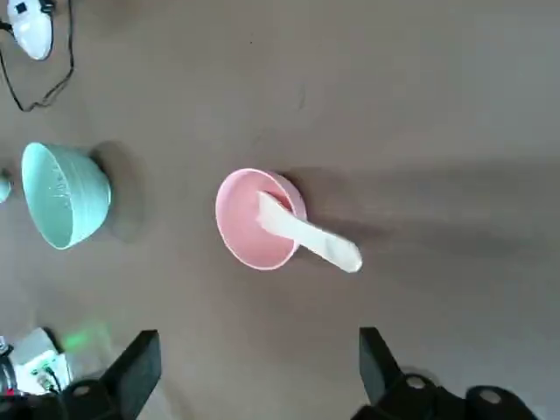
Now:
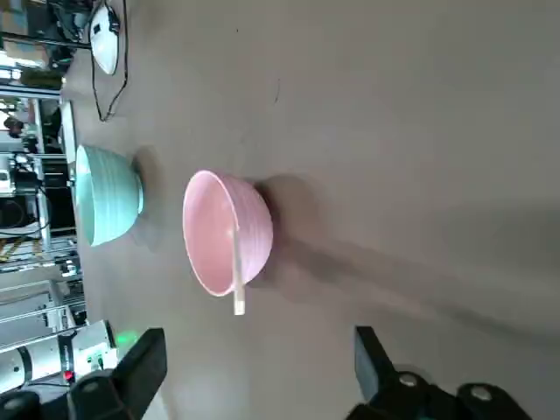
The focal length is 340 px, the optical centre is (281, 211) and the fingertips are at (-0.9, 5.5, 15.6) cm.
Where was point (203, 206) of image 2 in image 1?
[239, 198]
